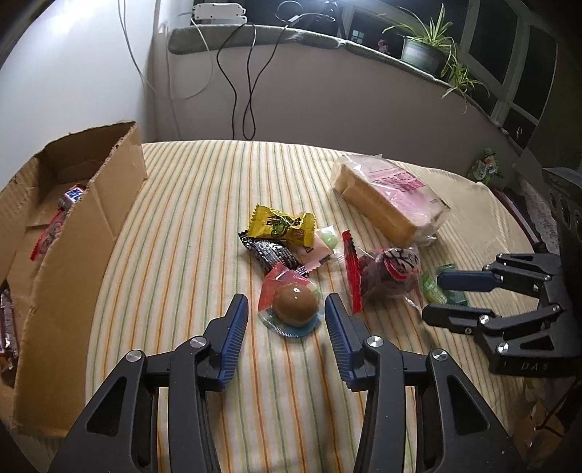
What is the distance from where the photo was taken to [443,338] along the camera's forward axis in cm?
12.8

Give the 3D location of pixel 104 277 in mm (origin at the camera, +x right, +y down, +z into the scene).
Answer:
(-129, 25, 119)

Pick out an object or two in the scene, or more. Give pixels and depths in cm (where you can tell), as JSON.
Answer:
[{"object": "matt striped cloth", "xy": [189, 226], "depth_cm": 16.3}, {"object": "yellow foil-like packet", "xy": [282, 226], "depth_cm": 15.8}, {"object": "cardboard box", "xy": [91, 233]}]

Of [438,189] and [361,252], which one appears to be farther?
[438,189]

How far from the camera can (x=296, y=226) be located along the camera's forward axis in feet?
0.520

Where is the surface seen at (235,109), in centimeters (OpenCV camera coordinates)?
(-13.0, -34.0, 49.3)

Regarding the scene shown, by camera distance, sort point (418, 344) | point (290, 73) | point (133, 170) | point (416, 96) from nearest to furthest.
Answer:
point (418, 344)
point (133, 170)
point (290, 73)
point (416, 96)

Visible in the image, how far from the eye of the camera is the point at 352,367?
69mm

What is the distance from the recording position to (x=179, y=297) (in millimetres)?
125

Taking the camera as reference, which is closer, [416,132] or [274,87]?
[274,87]

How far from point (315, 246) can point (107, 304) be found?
15.2 centimetres

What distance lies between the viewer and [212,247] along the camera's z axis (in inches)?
6.07

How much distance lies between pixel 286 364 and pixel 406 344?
82 millimetres

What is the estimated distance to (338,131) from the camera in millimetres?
559

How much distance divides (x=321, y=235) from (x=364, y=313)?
0.065m

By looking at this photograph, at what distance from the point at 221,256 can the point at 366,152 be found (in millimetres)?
619

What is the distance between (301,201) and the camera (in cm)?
20.3

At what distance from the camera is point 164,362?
66mm
